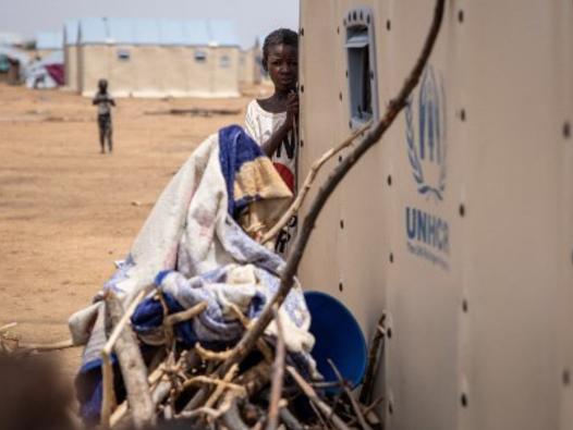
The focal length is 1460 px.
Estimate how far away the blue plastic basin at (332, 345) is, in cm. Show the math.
Edge pixels: (326, 293), (336, 382)
Physical size ≈ 30.4 cm
Size in the image = √((336 − 326)² + (382 − 293)²) = 90 px
Depth = focal length × physical size ÷ size in the image = 1460 × 30.4 ÷ 90 = 493.2 cm
